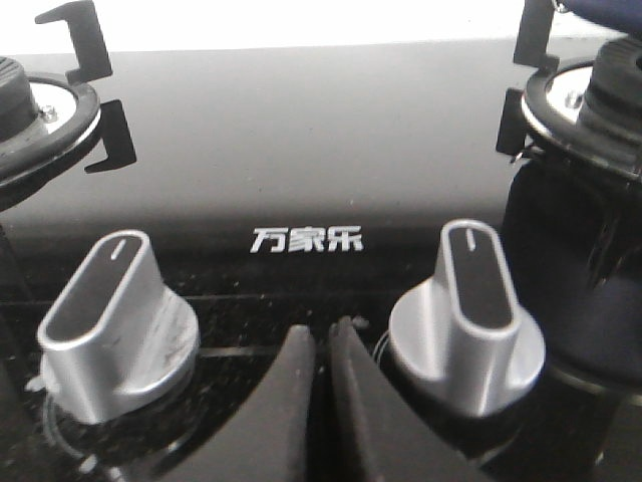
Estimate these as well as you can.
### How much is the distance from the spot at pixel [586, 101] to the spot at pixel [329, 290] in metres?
0.196 m

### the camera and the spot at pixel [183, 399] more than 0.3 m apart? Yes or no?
no

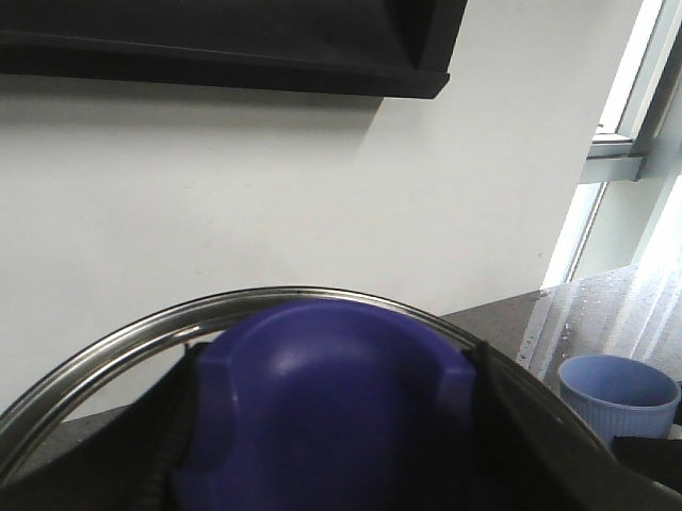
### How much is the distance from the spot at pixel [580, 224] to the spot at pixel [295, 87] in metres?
1.428 m

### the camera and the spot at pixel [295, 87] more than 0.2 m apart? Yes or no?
yes

